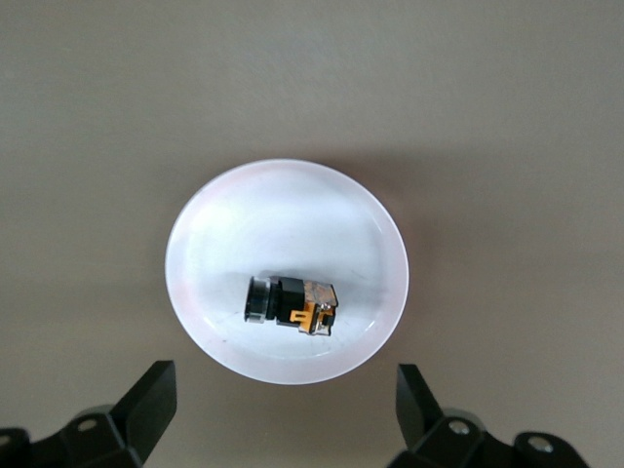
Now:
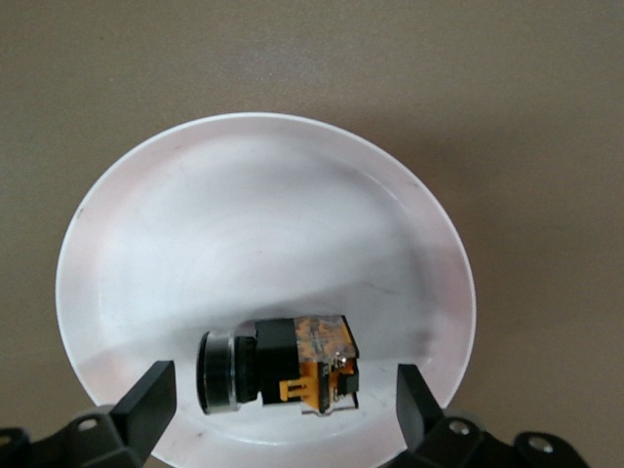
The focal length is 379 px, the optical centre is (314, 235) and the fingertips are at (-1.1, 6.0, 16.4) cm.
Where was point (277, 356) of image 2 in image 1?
[293, 296]
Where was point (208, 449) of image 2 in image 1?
[229, 350]
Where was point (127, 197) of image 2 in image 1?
[224, 189]
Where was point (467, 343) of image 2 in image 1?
[397, 314]
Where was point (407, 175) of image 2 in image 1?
[381, 209]
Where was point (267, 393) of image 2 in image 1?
[283, 316]
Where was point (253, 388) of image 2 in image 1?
[275, 311]
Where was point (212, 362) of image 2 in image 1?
[256, 293]
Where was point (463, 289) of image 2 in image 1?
[401, 283]
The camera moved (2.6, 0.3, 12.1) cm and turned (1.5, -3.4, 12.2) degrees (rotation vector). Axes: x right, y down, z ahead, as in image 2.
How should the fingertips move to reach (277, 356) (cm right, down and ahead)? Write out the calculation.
Same point in image 1: (293, 296)
Lens distortion: small
Without the rotation = (293, 296) rotated by (-1.5, 3.4, -12.2) degrees = (330, 307)
Disparity in x = 330 - 277 = 53 px
Pixels from centre = 330 - 314 = 16 px
Depth = (focal length * move right - pixels from centre * move ahead) / disparity = (379 * 2.6 - 16 * 12.1) / 53 = (985.4 - 193.6) / 53 = 791.8 / 53 = 14.9 cm
Right of the camera = (x - centre x) * depth / focal length = (277 - 314) * 14.9 / 379 = -1.5 cm
Down from the camera = (y - centre y) * depth / focal length = (356 - 235) * 14.9 / 379 = 4.8 cm
From the fingertips = (right, down, depth) - fingertips = (-1.5, 4.8, 14.9) - (-1.1, 6.0, 16.4) = (-0.4, -1.2, -1.5) cm
Would closing now pinch that exact spot? maybe
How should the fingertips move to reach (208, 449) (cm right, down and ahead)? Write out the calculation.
Same point in image 1: (229, 350)
Lens distortion: small
Without the rotation = (229, 350) rotated by (-1.5, 3.4, -12.2) degrees = (279, 373)
Disparity in y = 373 - 449 = -76 px
Pixels from centre = 373 - 235 = 138 px
Depth = (focal length * move down - pixels from centre * move ahead) / disparity = (379 * 0.3 - 138 * 12.1) / (-76) = (113.7 - 1669.8) / (-76) = -1556.1 / (-76) = 20.5 cm
Right of the camera = (x - centre x) * depth / focal length = (208 - 314) * 20.5 / 379 = -5.7 cm
Down from the camera = (y - centre y) * depth / focal length = (449 - 235) * 20.5 / 379 = 11.6 cm
From the fingertips = (right, down, depth) - fingertips = (-5.7, 11.6, 20.5) - (-1.1, 6.0, 16.4) = (-4.6, 5.6, 4.1) cm
Would closing now pinch that exact spot? no
